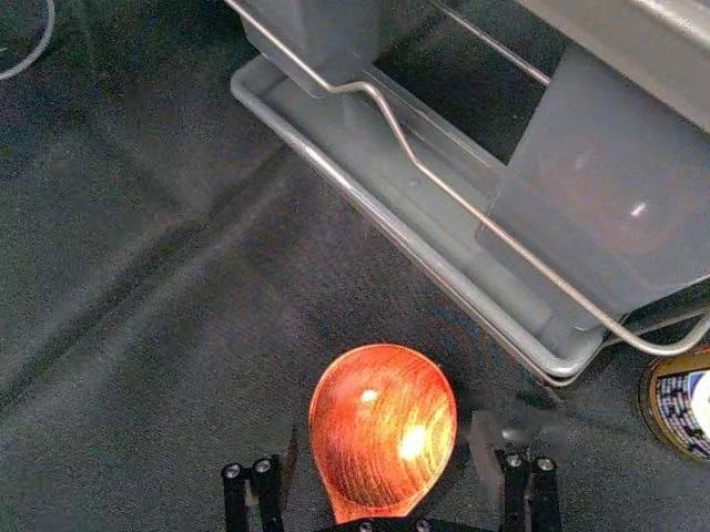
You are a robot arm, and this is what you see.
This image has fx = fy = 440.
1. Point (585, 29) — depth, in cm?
7.8 centimetres
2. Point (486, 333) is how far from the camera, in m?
0.209 metres
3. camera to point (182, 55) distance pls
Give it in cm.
27.4 centimetres
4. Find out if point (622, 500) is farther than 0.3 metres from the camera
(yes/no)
no
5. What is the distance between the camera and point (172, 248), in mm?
227 millimetres
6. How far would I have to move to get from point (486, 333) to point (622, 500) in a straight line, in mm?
88 millimetres
